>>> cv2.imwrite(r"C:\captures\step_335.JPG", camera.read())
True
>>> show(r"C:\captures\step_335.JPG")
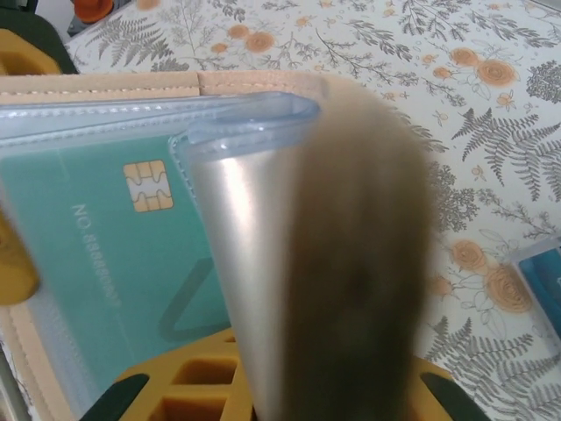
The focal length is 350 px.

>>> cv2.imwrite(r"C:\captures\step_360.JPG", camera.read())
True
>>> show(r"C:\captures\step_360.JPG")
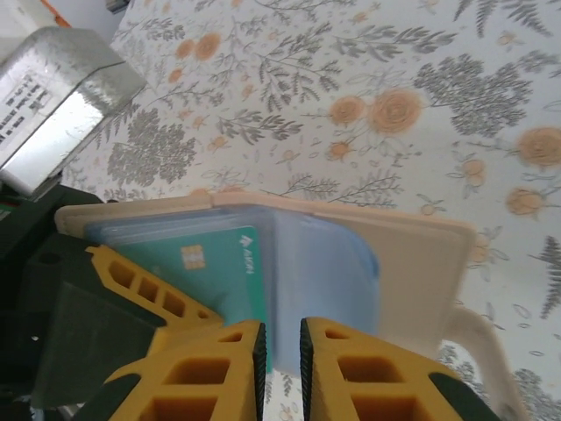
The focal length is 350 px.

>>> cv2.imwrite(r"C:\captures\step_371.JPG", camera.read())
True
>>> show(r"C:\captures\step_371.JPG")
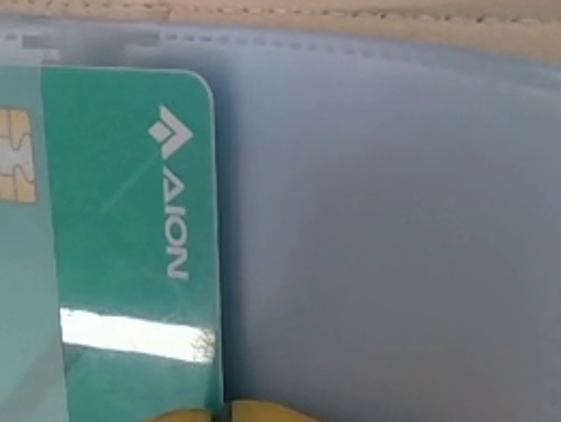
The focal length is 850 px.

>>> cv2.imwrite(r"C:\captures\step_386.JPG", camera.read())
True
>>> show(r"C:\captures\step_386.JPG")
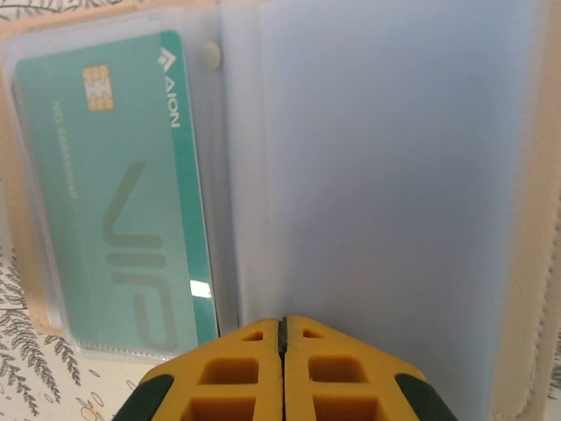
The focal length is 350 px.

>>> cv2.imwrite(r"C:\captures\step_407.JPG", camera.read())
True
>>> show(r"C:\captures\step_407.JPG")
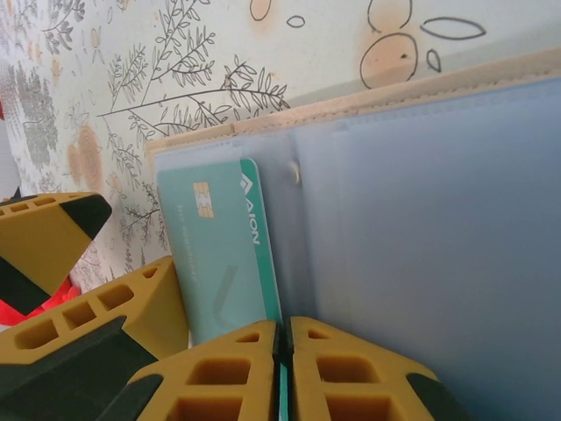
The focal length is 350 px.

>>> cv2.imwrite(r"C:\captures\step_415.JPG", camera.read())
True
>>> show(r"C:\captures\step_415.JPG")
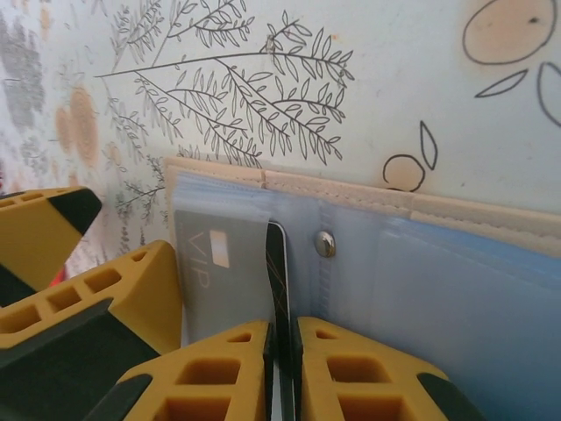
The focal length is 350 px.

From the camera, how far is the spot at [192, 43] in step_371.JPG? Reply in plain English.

The distance from the camera to the spot at [192, 43] in step_371.JPG is 91 mm.

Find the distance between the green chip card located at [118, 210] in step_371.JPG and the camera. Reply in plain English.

The camera sees the green chip card located at [118, 210] in step_371.JPG at a depth of 98 mm.

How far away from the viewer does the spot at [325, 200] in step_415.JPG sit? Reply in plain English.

The distance between the lens and the spot at [325, 200] in step_415.JPG is 87 mm.

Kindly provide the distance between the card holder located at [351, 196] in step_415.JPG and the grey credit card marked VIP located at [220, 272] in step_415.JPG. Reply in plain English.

The distance of the card holder located at [351, 196] in step_415.JPG from the grey credit card marked VIP located at [220, 272] in step_415.JPG is about 55 mm.

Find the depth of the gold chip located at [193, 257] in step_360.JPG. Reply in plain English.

Looking through the camera, the gold chip located at [193, 257] in step_360.JPG is about 141 mm away.

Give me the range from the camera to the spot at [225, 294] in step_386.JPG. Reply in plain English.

Looking through the camera, the spot at [225, 294] in step_386.JPG is about 104 mm away.

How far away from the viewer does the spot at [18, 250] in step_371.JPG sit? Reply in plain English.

Relative to the camera, the spot at [18, 250] in step_371.JPG sits at a depth of 107 mm.

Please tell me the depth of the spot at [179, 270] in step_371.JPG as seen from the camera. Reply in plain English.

The camera sees the spot at [179, 270] in step_371.JPG at a depth of 97 mm.

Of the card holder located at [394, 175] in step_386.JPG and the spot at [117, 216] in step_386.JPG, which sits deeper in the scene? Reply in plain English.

Of the two, the card holder located at [394, 175] in step_386.JPG and the spot at [117, 216] in step_386.JPG, the farther is the spot at [117, 216] in step_386.JPG.

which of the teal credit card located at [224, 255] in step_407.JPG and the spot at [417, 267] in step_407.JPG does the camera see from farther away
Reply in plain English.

Depth comparison of the teal credit card located at [224, 255] in step_407.JPG and the spot at [417, 267] in step_407.JPG: the farther is the teal credit card located at [224, 255] in step_407.JPG.

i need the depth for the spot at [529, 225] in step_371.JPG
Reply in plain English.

Looking through the camera, the spot at [529, 225] in step_371.JPG is about 81 mm away.

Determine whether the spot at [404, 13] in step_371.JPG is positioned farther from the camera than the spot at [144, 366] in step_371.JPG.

no

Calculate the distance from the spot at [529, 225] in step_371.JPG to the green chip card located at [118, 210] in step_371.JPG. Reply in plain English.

The direct distance between the spot at [529, 225] in step_371.JPG and the green chip card located at [118, 210] in step_371.JPG works out to 45 mm.

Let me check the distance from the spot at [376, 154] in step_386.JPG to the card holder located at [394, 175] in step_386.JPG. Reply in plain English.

Between the spot at [376, 154] in step_386.JPG and the card holder located at [394, 175] in step_386.JPG, the distance is 6 mm.

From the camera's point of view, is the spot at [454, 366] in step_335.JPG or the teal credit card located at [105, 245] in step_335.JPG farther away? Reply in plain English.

Measured from the camera, the farther of the teal credit card located at [105, 245] in step_335.JPG and the spot at [454, 366] in step_335.JPG is the spot at [454, 366] in step_335.JPG.

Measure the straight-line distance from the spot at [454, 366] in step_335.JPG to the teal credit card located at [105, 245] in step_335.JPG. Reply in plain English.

The distance separating the spot at [454, 366] in step_335.JPG and the teal credit card located at [105, 245] in step_335.JPG is roughly 281 mm.

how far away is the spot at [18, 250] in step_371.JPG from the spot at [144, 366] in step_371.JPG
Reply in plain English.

A string stretched from the spot at [144, 366] in step_371.JPG to the spot at [18, 250] in step_371.JPG would measure 22 mm.

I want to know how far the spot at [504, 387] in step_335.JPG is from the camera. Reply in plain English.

The spot at [504, 387] in step_335.JPG lies at roughly 260 mm from the camera.

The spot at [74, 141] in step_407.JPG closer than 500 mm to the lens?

yes

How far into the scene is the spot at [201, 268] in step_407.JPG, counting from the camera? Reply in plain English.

Along the camera's viewing axis, the spot at [201, 268] in step_407.JPG is 117 mm out.

